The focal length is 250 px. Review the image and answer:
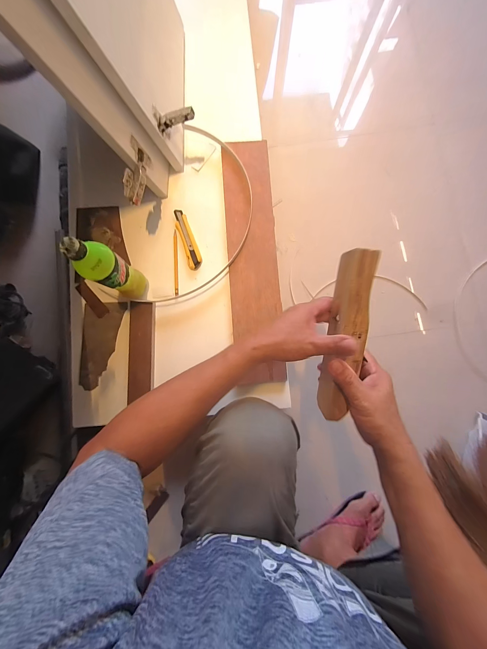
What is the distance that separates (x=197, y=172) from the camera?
600 mm

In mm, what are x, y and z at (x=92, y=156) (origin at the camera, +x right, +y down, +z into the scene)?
(-377, -421, 622)

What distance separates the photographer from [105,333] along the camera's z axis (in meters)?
0.57

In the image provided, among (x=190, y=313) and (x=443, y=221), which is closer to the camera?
(x=190, y=313)

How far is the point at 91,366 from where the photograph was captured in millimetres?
560

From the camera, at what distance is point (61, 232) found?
0.65 meters

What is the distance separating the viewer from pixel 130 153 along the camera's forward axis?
0.47 m

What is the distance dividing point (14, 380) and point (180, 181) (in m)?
0.60

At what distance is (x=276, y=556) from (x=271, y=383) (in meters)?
0.30

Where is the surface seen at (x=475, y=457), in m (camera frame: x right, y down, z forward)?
(0.551, 0.315, 0.590)

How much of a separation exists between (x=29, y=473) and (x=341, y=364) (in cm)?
74.6

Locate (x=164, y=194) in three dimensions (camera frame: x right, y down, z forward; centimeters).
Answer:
(-18.7, -31.0, 59.0)

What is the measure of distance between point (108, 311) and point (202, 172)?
0.40 m

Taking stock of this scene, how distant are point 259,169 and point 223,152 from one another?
0.10 meters

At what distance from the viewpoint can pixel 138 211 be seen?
0.59m

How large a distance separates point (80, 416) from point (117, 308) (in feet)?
0.82

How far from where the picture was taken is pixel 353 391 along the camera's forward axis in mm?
318

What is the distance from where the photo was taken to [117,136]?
0.44 meters

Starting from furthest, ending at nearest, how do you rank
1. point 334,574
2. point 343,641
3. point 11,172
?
point 11,172
point 334,574
point 343,641

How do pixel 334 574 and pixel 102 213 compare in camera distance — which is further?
pixel 102 213

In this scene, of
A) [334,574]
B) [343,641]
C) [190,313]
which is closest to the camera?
[343,641]

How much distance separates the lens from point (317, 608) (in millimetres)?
219
